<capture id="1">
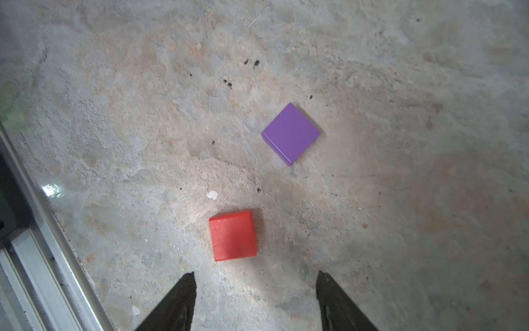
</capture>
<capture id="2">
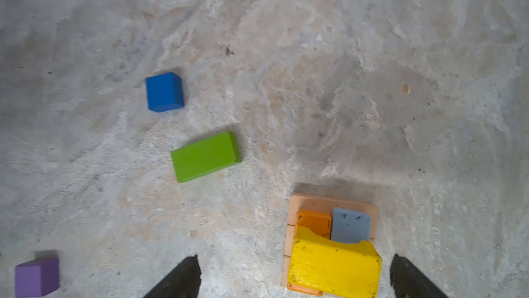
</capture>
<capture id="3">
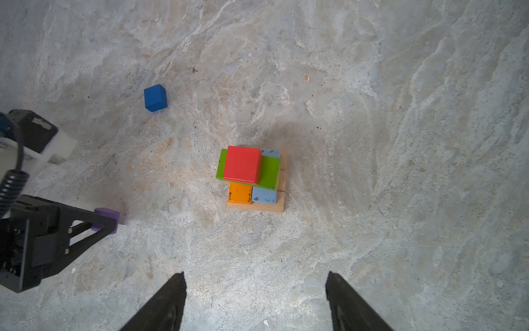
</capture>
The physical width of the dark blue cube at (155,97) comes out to 1.3 inches.
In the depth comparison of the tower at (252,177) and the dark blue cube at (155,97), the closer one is the tower.
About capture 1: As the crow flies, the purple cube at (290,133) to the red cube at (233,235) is 3.1 inches.
